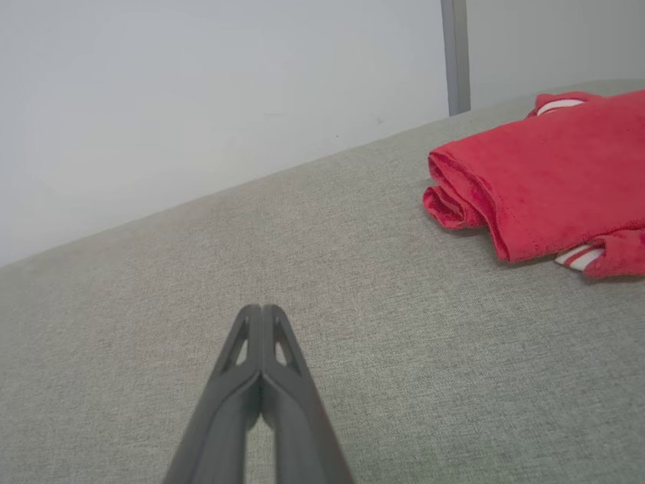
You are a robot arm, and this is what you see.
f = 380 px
1. Which sits in front relative to the camera, point column 627, row 274 or point column 561, row 55? Tell me briefly.
Going with point column 627, row 274.
2. Which sits in front relative to the camera, point column 631, row 429 or point column 423, row 281? Tell me briefly.
Going with point column 631, row 429.
3. Which sits in front relative to the camera, point column 455, row 127 or point column 167, row 165? Tell me briefly.
Going with point column 455, row 127.
4. How much distance separates the camera from point column 79, row 282? Tell me briefly.
Depth: 320mm.
5. Report the point-to-point distance between point column 423, row 281 and point column 79, row 282. Tell me briefly.
Around 295mm, point to point.
6. how far between point column 455, row 127 and point column 631, row 429
Tell me briefly.
I'd say 288mm.
